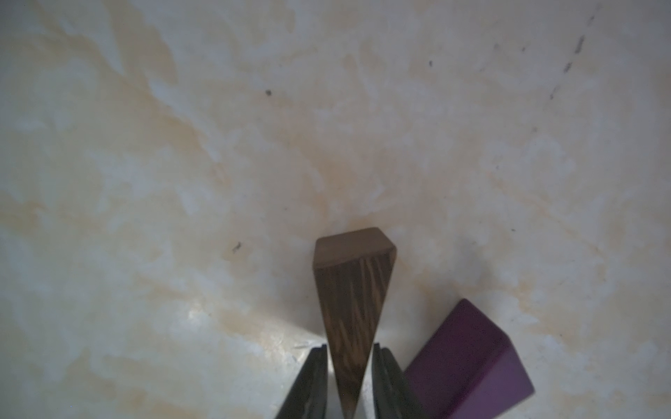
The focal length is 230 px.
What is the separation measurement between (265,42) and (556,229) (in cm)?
13.5

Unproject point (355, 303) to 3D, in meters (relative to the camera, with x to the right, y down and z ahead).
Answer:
(0.004, 0.022, 0.069)

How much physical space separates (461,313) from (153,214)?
12.7 cm

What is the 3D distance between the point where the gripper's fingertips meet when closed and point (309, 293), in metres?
0.03

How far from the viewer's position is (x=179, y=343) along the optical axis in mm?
96

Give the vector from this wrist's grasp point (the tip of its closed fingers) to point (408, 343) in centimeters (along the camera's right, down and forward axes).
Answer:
(2.9, 0.1, 1.1)

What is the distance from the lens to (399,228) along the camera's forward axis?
9.5 cm

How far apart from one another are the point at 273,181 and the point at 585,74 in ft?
0.41

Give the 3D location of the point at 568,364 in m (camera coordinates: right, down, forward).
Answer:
(0.112, 0.066, 0.117)

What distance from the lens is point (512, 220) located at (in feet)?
0.33

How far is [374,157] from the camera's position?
8.9 centimetres

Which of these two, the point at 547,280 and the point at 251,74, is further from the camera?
the point at 547,280

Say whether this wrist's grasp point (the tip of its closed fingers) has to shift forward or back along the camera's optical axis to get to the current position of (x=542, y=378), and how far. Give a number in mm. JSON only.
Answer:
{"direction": "forward", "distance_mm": 22}

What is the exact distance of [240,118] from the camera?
82mm

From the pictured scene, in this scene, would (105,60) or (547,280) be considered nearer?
(105,60)

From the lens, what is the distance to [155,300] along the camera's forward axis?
0.301ft

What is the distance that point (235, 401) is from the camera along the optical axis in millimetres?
103

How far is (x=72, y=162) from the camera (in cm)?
8.0

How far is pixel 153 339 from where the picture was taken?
0.311 ft

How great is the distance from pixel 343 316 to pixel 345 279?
1.1cm

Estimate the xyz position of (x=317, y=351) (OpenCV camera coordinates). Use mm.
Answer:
(-10, 46, 89)

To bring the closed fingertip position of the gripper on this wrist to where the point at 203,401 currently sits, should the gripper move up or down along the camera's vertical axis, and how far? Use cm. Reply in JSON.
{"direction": "down", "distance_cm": 2.3}

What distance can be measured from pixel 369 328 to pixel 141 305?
8.9 centimetres

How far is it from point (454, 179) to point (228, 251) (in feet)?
0.30
